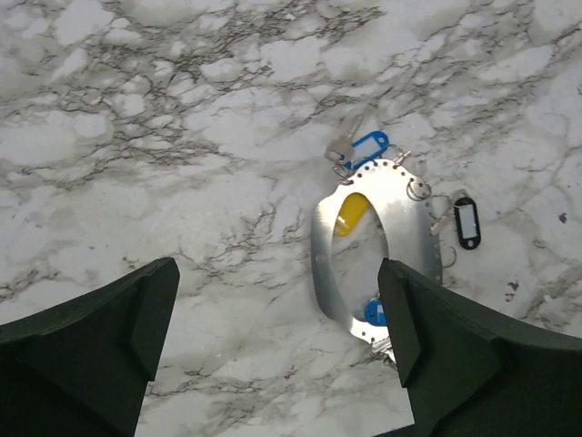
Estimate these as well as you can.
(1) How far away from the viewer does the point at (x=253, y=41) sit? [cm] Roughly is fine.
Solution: 34
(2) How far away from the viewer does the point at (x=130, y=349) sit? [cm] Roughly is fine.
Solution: 11
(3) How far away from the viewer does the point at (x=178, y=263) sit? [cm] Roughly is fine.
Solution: 33
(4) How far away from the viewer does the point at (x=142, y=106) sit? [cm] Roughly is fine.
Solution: 34
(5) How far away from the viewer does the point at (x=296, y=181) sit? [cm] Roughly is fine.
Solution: 33
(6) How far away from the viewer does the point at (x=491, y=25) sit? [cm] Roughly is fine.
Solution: 34
